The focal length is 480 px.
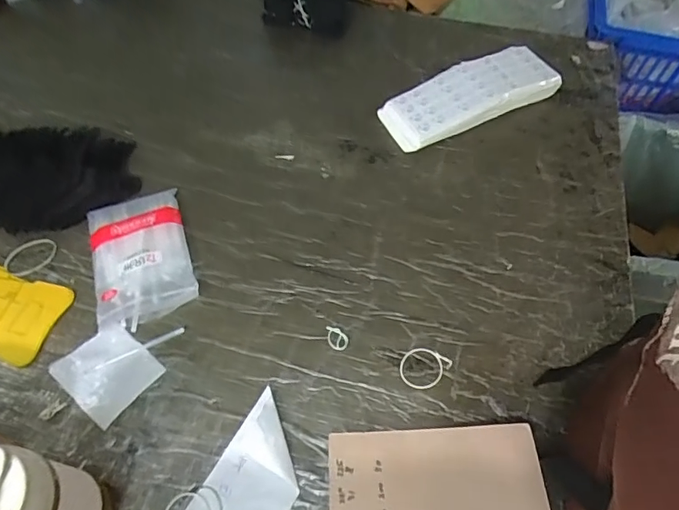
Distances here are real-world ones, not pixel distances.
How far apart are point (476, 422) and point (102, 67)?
28.95 inches

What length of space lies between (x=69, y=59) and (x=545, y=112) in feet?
2.39

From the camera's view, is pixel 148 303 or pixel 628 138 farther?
pixel 628 138

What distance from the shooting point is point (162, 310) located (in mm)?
552

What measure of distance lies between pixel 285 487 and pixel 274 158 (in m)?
0.42

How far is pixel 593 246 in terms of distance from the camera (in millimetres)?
595

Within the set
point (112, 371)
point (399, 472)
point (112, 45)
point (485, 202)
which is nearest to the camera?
point (399, 472)

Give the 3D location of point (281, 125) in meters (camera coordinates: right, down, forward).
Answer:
(-0.085, -0.188, 0.696)

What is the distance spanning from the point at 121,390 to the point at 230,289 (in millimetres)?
158

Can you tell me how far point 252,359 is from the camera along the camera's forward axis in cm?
52.7

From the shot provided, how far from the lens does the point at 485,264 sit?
0.59m

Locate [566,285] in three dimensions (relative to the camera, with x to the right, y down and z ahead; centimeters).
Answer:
(27.0, 3.6, 56.6)

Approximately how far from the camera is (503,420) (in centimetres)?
48.8

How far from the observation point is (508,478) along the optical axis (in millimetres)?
452

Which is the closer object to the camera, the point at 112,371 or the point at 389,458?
the point at 389,458

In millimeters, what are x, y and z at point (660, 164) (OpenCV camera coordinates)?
(622, -175, 921)

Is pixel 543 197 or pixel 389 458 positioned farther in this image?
pixel 543 197

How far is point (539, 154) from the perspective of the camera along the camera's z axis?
68.2 centimetres

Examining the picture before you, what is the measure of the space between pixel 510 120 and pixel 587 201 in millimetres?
170

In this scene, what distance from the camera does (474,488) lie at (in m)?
0.45

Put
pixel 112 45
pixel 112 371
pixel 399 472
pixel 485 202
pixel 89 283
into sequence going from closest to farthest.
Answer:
pixel 399 472 → pixel 112 371 → pixel 89 283 → pixel 485 202 → pixel 112 45

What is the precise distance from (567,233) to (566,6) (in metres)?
0.60

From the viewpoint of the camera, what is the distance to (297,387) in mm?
510
